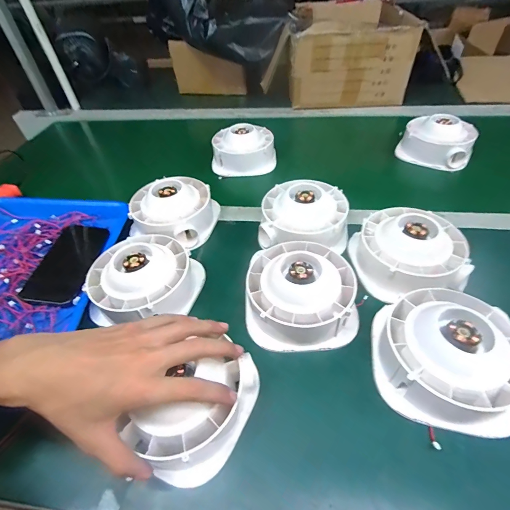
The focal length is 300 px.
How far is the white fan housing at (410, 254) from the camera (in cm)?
41.0
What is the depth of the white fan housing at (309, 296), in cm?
37.2
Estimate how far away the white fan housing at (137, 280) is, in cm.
39.8
